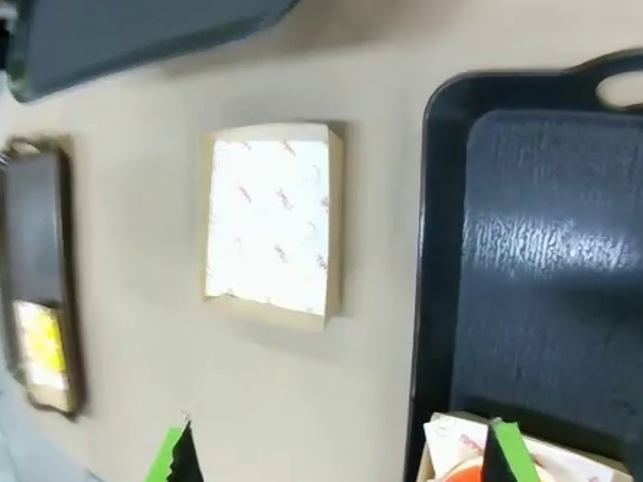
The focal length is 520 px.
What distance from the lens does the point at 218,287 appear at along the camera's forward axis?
439 millimetres

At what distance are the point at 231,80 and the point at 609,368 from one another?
363mm

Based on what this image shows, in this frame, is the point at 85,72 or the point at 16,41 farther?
the point at 16,41

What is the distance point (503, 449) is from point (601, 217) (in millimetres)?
207

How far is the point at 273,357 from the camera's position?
0.434 metres

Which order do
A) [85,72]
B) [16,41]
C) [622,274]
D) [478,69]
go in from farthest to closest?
1. [16,41]
2. [85,72]
3. [478,69]
4. [622,274]

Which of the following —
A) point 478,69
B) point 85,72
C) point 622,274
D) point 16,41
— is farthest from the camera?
point 16,41

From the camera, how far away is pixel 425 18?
0.326m

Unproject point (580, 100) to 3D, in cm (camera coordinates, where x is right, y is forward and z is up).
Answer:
(14.4, 26.3, 8.2)

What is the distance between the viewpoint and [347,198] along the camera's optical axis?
0.375m

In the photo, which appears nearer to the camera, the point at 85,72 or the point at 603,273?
the point at 603,273

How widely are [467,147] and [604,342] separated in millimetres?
144

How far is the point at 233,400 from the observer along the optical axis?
47.0 centimetres

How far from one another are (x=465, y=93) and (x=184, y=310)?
33.7 cm

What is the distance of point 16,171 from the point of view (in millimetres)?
720

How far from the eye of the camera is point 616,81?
25.1 cm

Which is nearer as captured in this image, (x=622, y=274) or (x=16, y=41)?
(x=622, y=274)

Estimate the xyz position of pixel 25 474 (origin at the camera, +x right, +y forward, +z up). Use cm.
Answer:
(-230.2, 329.0, -173.6)

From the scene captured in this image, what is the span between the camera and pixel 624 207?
26.0 cm

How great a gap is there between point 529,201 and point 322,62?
18.4 cm

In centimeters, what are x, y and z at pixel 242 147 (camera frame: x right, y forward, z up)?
(-6.6, 42.7, 7.8)

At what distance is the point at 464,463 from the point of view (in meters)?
0.295

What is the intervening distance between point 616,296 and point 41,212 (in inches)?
27.47
